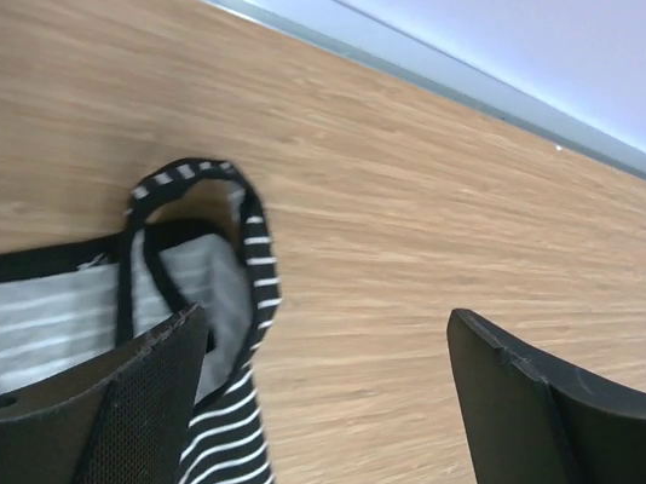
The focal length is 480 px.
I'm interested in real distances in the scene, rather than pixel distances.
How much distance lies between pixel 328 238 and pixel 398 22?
5.57 inches

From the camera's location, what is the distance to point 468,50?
321 millimetres

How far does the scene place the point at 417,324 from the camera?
0.31 m

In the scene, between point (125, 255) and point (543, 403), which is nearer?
point (543, 403)

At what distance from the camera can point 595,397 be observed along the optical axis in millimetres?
71

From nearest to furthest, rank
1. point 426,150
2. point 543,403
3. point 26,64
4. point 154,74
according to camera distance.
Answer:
point 543,403
point 26,64
point 154,74
point 426,150

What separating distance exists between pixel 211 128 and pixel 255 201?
0.04 meters

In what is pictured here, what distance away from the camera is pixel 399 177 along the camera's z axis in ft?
0.97

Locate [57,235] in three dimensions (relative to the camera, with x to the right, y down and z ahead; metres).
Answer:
(-0.106, -0.003, 0.192)

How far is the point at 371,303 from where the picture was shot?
28.8 centimetres

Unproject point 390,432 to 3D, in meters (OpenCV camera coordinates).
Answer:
(0.044, 0.124, 0.304)

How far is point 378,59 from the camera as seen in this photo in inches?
11.55

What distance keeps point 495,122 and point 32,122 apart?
289 mm

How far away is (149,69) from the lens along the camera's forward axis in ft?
0.68

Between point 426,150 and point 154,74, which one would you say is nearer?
point 154,74

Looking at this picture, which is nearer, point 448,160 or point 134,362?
point 134,362

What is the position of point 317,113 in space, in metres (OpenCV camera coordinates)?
(-0.003, -0.069, 0.258)

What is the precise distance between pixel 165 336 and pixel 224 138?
0.454 ft

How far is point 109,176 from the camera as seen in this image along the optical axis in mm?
202

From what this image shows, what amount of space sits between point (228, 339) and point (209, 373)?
1.9 cm

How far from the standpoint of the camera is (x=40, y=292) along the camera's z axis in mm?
189

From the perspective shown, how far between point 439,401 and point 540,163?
20.7cm

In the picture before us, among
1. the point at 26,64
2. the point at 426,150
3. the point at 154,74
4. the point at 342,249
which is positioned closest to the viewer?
the point at 26,64
